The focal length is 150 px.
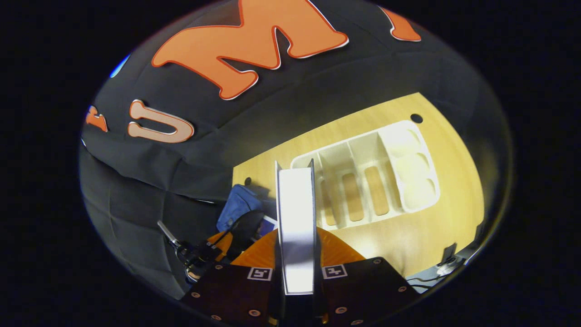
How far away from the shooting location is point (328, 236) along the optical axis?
0.117 m

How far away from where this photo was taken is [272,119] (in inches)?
19.73

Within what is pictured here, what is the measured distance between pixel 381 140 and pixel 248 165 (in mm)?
692

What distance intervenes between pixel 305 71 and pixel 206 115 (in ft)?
1.119

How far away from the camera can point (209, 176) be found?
80.7cm

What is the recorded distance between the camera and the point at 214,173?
2.617 ft

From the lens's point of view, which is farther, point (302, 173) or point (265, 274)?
point (302, 173)

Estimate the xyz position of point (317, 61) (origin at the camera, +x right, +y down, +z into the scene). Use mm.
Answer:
(64, -298, 268)

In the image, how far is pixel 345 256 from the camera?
0.263ft

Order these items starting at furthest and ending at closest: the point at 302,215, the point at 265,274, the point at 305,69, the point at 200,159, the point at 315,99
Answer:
the point at 200,159 > the point at 315,99 > the point at 305,69 > the point at 302,215 > the point at 265,274

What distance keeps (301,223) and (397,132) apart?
1.093 ft

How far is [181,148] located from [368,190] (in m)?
0.789

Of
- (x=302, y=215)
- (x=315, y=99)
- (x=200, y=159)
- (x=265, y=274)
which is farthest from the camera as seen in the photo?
(x=200, y=159)

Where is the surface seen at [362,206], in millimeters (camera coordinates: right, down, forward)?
(238, 149, 429)

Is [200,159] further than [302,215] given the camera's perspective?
Yes

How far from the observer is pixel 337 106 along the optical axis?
481 millimetres

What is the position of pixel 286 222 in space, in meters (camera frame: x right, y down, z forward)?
(-0.005, 0.056, 0.123)

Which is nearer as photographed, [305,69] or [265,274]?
[265,274]

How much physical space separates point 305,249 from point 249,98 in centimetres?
42.9

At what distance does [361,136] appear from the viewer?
327mm

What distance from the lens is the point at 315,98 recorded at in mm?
420

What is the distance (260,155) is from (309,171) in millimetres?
676

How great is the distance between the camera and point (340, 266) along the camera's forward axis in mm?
66
